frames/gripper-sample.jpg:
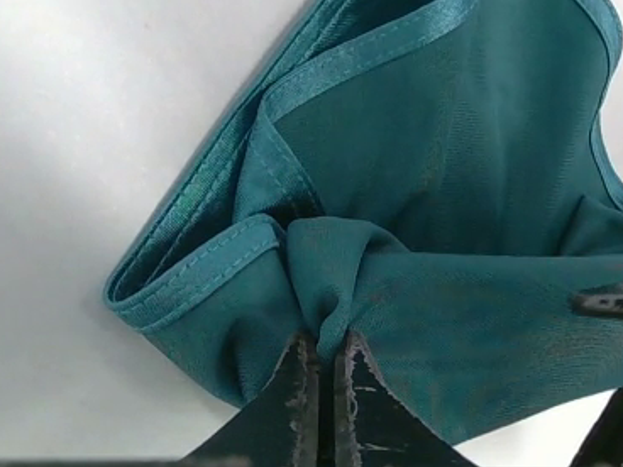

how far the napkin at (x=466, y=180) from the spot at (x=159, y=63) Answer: roughly 102 mm
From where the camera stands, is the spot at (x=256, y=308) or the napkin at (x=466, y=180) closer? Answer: the spot at (x=256, y=308)
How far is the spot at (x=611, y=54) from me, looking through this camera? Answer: roughly 237 mm
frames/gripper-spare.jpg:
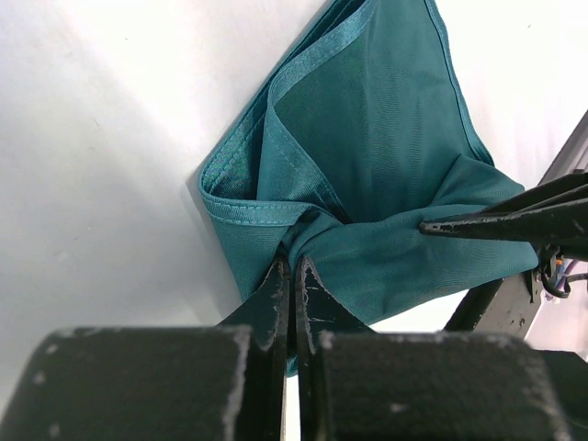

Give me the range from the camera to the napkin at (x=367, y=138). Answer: roughly 183 mm
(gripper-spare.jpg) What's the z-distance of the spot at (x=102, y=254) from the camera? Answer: roughly 111 mm
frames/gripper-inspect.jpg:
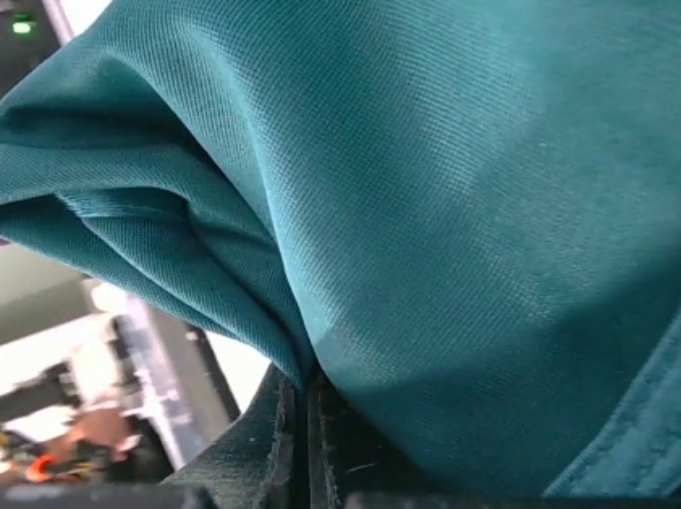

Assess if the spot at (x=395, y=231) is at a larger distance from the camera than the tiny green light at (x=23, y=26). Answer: nope
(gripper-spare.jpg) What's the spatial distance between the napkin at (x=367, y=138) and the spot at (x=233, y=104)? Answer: roughly 78 mm
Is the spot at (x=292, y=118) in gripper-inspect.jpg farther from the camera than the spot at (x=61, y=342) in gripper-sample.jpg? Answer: nope
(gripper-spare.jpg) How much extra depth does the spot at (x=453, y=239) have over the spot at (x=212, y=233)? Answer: roughly 54 mm
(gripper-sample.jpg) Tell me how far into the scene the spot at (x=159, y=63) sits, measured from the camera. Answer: roughly 143 mm
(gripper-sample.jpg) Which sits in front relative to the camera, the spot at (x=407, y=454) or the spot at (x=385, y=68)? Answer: the spot at (x=407, y=454)
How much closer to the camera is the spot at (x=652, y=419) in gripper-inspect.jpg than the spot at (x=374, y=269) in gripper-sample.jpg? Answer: 100 mm
